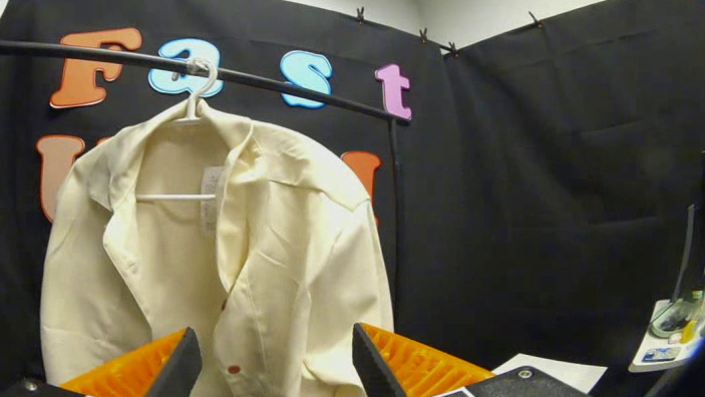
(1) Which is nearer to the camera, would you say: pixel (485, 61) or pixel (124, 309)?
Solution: pixel (124, 309)
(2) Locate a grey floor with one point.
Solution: not found
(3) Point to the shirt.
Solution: (228, 282)
